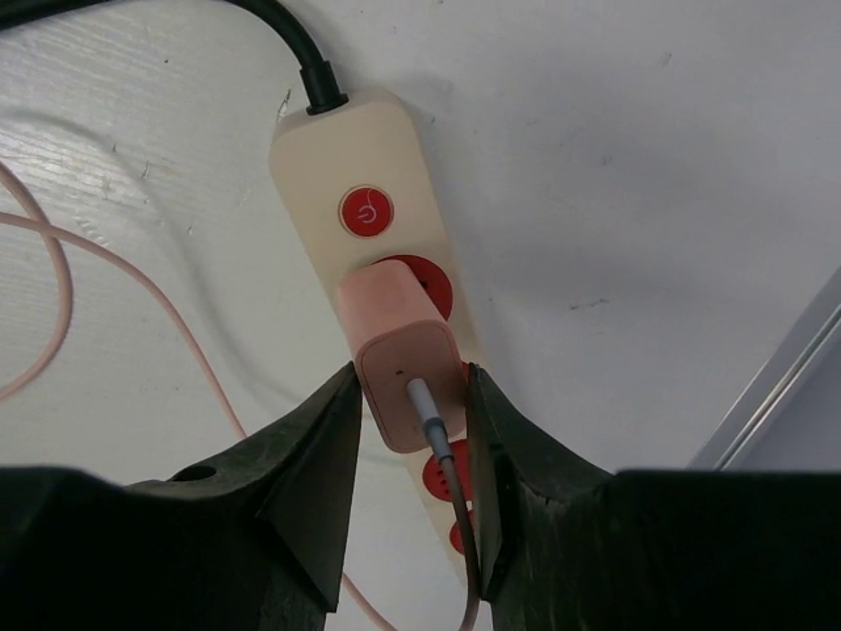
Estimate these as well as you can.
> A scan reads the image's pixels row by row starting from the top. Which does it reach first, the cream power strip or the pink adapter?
The cream power strip
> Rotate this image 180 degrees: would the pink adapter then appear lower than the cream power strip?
No
